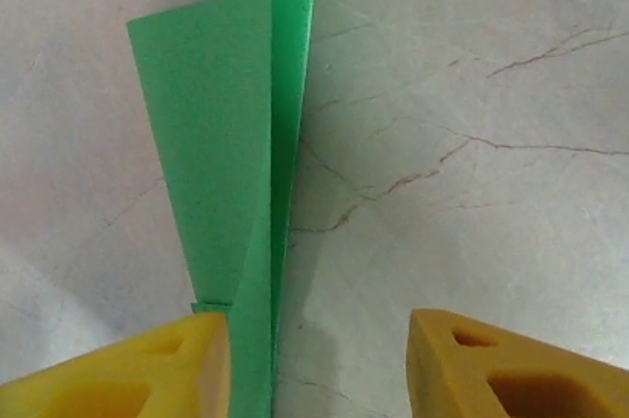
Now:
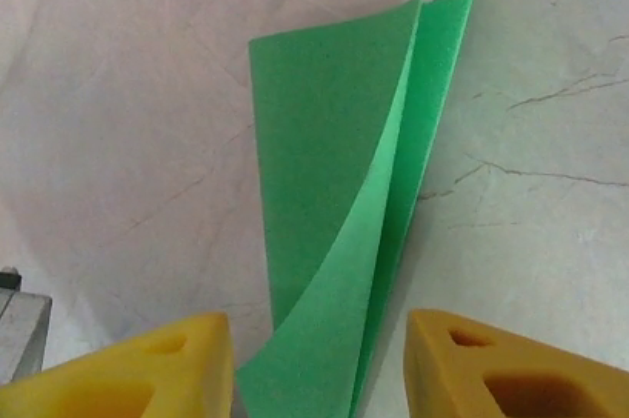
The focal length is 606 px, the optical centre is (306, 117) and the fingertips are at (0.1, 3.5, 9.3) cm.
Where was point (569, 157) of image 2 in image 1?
[566, 126]
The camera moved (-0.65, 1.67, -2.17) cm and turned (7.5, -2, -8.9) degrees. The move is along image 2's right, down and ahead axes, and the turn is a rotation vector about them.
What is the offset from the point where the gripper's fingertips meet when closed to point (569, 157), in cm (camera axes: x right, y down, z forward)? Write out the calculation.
Match in image 1: (566, 126)
Lens distortion: small
Without the rotation = (566, 126) rotated by (-7.5, 2, 8.9) degrees = (585, 250)
Parallax in y = 250 - 157 = 93 px
Pixels from centre = 250 - 117 = 133 px
Depth = (focal length × move down - pixels from centre × move ahead) / parallax = (606 × 1.67 - 133 × (-2.17)) / 93 = (1012.02 - (-288.61)) / 93 = 1300.63 / 93 = 14.0 cm
Right of the camera = (x - centre x) × depth / focal length = (569 - 306) × 14.0 / 606 = 6.1 cm
Down from the camera = (y - centre y) × depth / focal length = (157 - 117) × 14.0 / 606 = 0.9 cm
Offset = (right, down, depth) - fingertips = (6.1, 0.9, 14.0) - (0.1, 3.5, 9.3) = (6.0, -2.6, 4.7) cm
Between the fingers? no
